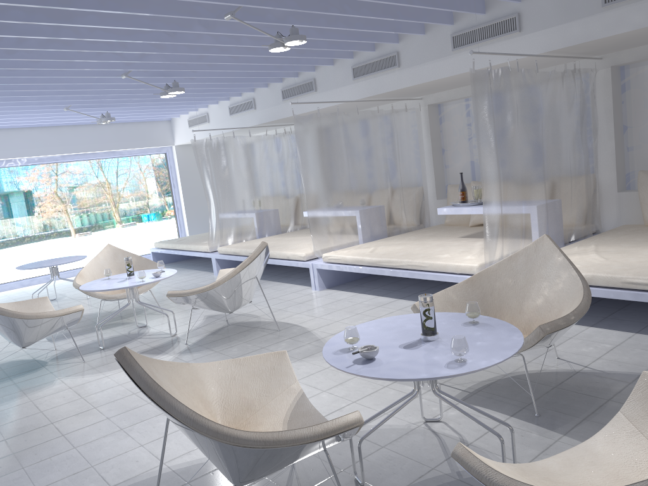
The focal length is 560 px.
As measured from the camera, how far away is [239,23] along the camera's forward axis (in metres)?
4.63

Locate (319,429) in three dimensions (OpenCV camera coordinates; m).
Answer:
(-0.01, 0.61, 1.82)

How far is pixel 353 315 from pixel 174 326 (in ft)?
5.18

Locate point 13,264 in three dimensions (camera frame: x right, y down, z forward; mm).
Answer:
(-5654, 398, 10222)

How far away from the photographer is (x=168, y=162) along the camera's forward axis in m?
10.3

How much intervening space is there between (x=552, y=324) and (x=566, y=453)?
871 millimetres

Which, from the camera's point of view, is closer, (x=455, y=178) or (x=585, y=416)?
(x=585, y=416)

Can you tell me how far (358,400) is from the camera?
122 inches

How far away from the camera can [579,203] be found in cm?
509

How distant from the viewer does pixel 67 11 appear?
12.4 ft

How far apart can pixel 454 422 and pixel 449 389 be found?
15.3 inches

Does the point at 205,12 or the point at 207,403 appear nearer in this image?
the point at 207,403

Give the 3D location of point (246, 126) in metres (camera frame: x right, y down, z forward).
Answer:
(-1.15, -1.73, 8.31)

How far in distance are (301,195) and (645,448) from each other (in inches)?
279

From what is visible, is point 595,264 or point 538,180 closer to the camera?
point 595,264

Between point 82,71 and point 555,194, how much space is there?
4.61 meters

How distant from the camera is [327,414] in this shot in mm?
2978

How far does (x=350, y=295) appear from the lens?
5.60m

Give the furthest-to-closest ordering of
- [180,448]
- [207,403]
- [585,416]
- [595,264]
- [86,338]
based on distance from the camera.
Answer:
[86,338]
[595,264]
[180,448]
[585,416]
[207,403]

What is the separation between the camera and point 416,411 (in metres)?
2.89

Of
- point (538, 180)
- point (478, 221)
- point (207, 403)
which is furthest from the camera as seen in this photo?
point (478, 221)

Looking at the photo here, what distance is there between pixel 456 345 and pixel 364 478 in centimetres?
70

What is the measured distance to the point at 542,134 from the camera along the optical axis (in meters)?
4.56
